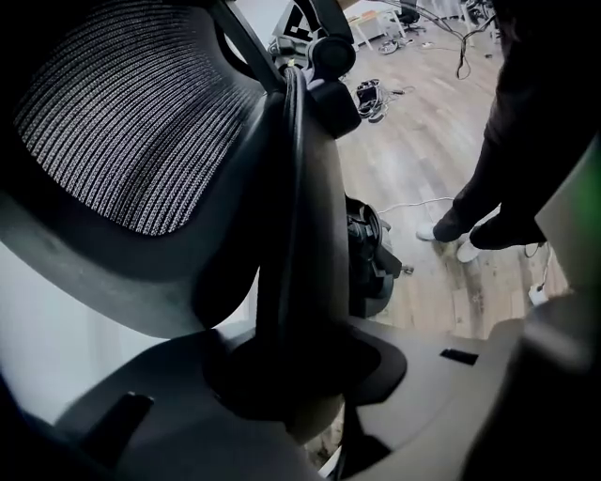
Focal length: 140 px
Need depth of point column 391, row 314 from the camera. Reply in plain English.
The distance from the camera to point column 391, row 314 is 80.2 cm.

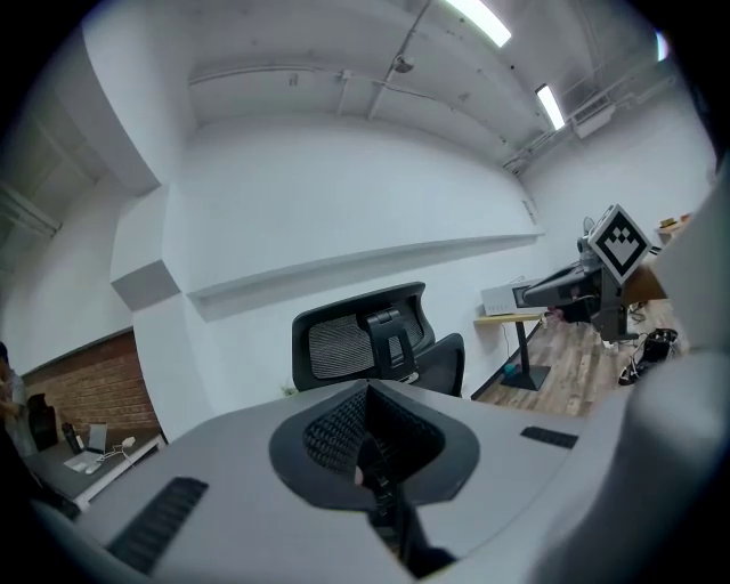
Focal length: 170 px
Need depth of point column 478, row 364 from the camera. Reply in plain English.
The distance from the camera to point column 478, row 364 is 149.7 cm.

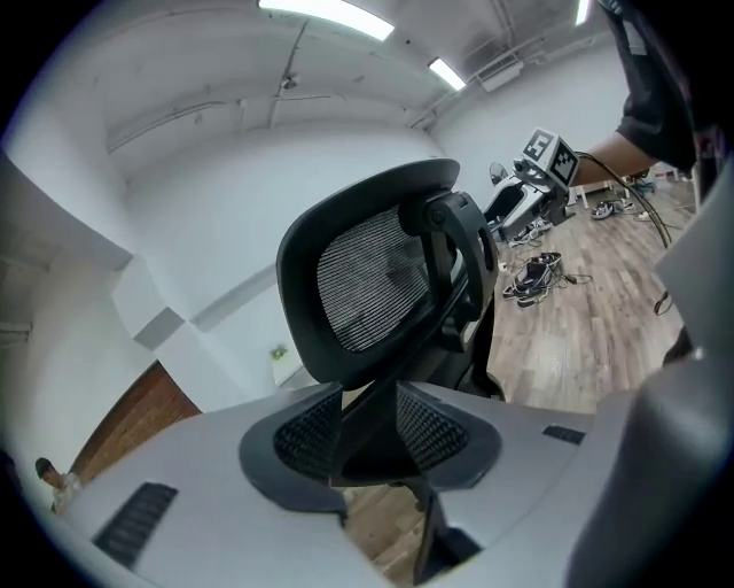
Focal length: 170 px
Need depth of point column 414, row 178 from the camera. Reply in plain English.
The distance from the camera to point column 414, row 178 is 13.6 cm.

